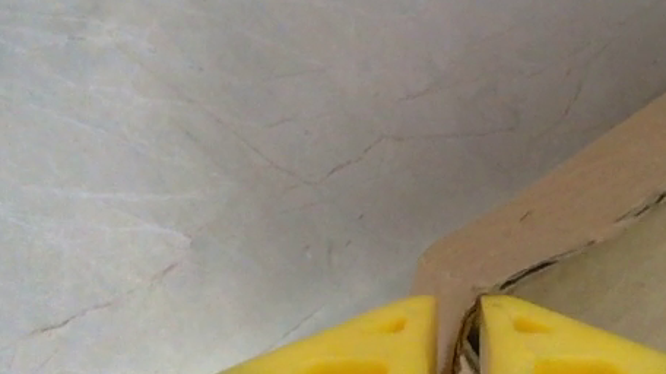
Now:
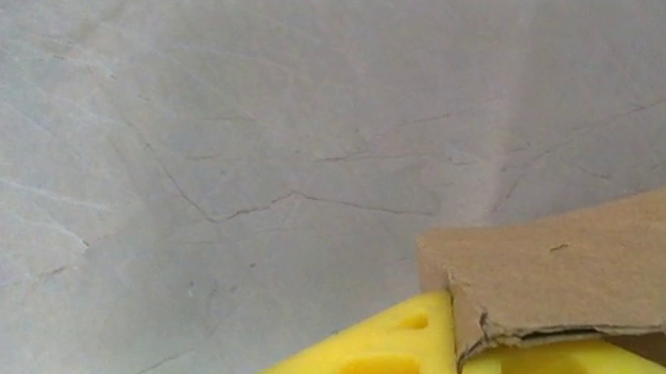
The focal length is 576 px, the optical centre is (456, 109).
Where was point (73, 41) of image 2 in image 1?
[86, 15]
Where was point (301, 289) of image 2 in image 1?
[411, 226]
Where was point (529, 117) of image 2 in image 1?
[585, 17]
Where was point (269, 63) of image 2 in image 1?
[324, 3]
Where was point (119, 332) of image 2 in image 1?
[251, 308]
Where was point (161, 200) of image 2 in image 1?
[252, 175]
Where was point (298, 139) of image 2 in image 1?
[375, 81]
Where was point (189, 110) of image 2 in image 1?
[251, 72]
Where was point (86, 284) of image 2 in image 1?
[203, 273]
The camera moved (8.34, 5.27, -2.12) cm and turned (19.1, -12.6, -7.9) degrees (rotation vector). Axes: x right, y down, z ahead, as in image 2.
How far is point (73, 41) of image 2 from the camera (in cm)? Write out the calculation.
In image 1: (86, 15)
Lens distortion: small
With the camera's turn undone = (86, 15) rotated by (-19.1, 12.6, 7.9) degrees = (250, 172)
Shift in x = 250 − 73 = 177 px
Pixels from centre = 250 − 456 = -206 px
Depth = (focal length × move right − pixels from centre × move ahead) ÷ shift = (576 × 8.34 − (-206) × (-2.12)) ÷ 177 = (4803.84 − 436.72) ÷ 177 = 4367.12 ÷ 177 = 24.7 cm
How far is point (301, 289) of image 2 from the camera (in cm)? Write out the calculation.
In image 1: (411, 226)
Lens distortion: small
With the camera's turn undone = (411, 226) rotated by (-19.1, 12.6, 7.9) degrees = (509, 451)
Shift in x = 509 − 301 = 208 px
Pixels from centre = 509 − 456 = 53 px
Depth = (focal length × move right − pixels from centre × move ahead) ÷ shift = (576 × 8.34 − 53 × (-2.12)) ÷ 208 = (4803.84 − (-112.36)) ÷ 208 = 4916.2 ÷ 208 = 23.6 cm
